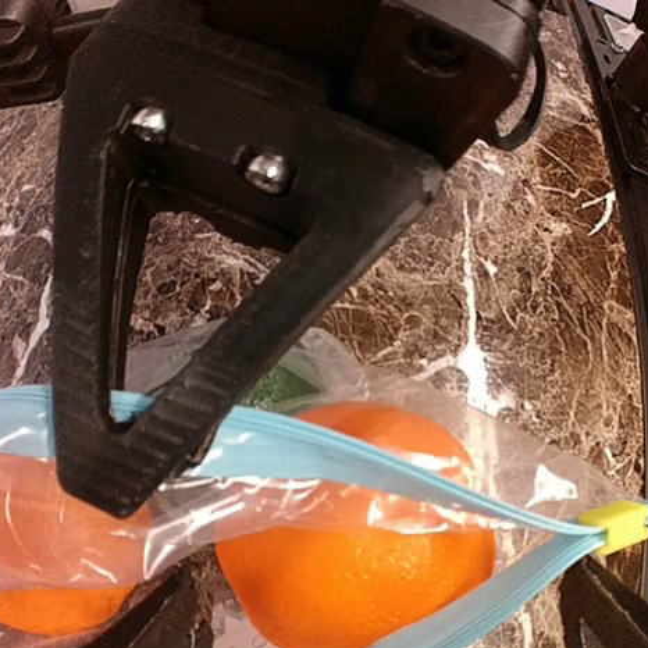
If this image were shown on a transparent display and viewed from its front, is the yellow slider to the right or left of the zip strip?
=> right
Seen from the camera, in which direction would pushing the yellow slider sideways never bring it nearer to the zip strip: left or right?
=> right
